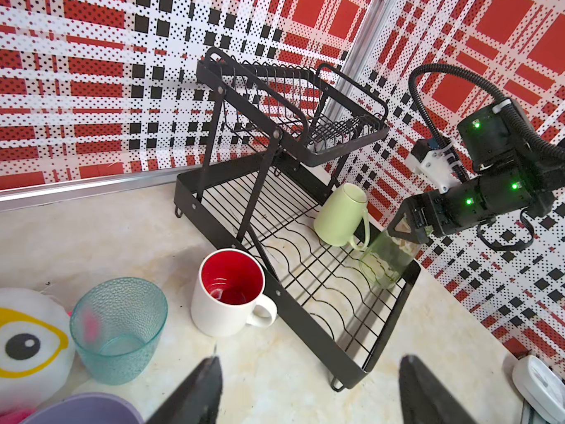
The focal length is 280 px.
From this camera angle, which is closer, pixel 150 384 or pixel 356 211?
pixel 150 384

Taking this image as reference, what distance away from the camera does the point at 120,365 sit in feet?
0.89

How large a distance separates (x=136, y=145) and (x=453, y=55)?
684 mm

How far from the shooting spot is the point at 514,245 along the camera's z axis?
1.812 feet

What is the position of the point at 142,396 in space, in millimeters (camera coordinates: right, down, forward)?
(-151, 190, 321)

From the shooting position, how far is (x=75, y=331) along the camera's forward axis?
0.864ft

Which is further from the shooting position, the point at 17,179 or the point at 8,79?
the point at 17,179

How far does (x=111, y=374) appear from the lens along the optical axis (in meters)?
0.28

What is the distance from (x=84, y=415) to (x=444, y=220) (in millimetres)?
431

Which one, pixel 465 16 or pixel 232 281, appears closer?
pixel 232 281

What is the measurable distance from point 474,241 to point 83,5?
0.82 metres

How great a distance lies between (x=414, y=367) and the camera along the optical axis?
8.0 cm

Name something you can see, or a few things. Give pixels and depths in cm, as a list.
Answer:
- table (307, 420): 35.2 cm

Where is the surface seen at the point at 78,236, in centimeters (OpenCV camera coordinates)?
(-28.7, 3.3, 42.7)

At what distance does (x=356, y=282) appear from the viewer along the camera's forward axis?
54.2cm

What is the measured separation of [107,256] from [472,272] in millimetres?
755

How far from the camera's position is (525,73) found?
0.50 metres

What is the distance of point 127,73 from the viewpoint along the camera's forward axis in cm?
46.7
